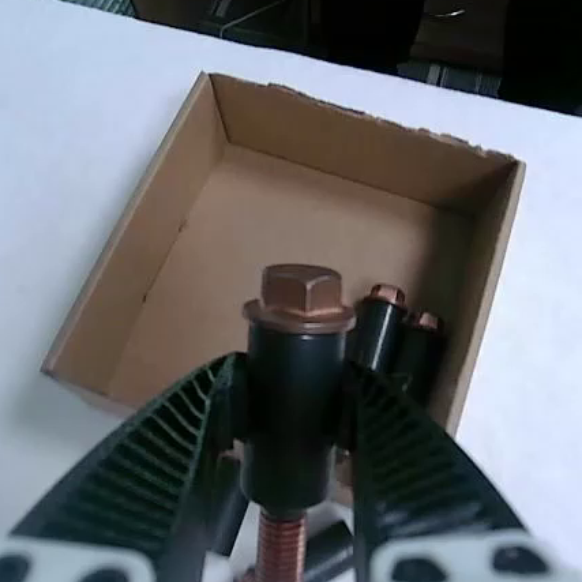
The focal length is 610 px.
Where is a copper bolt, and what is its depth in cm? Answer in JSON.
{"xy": [278, 551], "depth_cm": 13.5}
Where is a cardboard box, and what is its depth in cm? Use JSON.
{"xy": [266, 175], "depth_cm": 31.7}
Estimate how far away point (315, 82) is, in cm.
34.2
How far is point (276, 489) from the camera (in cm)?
13.1
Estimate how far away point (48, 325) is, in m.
0.288
